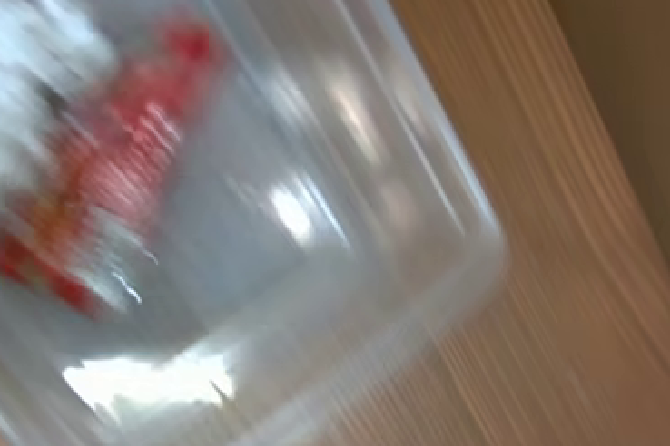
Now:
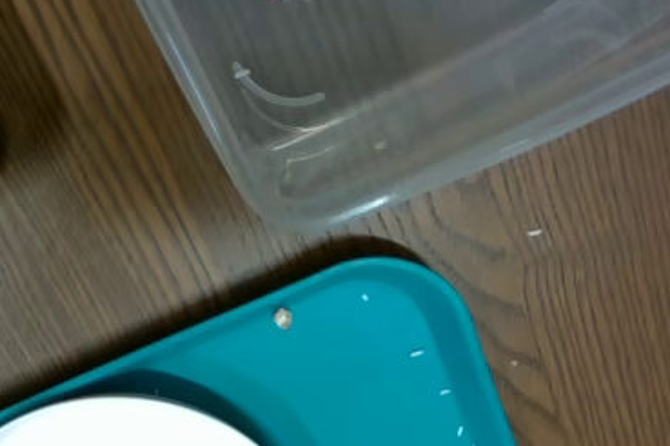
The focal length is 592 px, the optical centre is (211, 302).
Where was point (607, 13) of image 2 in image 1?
[341, 276]
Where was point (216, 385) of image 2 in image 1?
out of view
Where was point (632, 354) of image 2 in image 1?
out of view
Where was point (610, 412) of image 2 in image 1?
out of view
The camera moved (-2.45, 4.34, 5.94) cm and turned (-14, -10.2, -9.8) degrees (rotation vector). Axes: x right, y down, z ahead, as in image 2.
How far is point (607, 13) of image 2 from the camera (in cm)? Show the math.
Match in image 1: (341, 276)
Lens distortion: small
With the camera's turn undone = (341, 276) rotated by (14, 10.2, 9.8) degrees = (481, 156)
Disparity in y = 156 - 13 = 143 px
Pixels from centre = 156 - 302 = -146 px
Depth = (focal length · move down - pixels from centre · move ahead) / disparity = (592 · 4.34 - (-146) · 5.94) / 143 = (2569.28 - (-867.24)) / 143 = 3436.52 / 143 = 24.0 cm
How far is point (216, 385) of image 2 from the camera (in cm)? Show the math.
Match in image 1: out of view, so can't triangulate
Depth ≈ 28.0 cm
